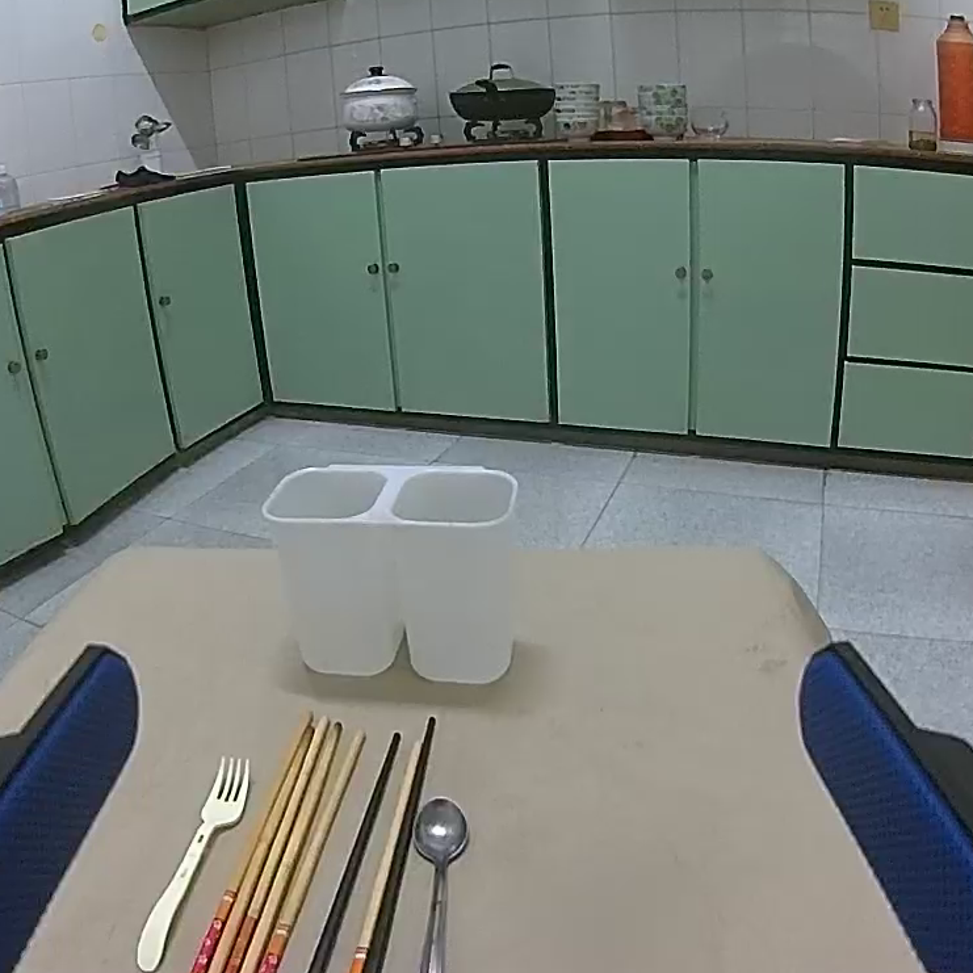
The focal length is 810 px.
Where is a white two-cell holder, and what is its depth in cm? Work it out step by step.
Position in the image: (384, 553)
Opposite edges: (281, 571), (511, 576)
Size in the image = √((511 - 281)² + (576 - 571)²) = 230 px
Physical size ≈ 14.2 cm
Distance = focal length · physical size / size in the image = 810 · 14.2 / 230 = 50.0 cm
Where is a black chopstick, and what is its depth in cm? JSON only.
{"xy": [376, 961], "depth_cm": 30.8}
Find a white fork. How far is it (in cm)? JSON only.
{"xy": [230, 789], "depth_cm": 42.1}
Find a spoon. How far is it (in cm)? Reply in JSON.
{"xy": [441, 825], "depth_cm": 38.8}
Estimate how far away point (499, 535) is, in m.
0.457
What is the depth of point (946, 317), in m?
1.614
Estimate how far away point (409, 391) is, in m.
2.287
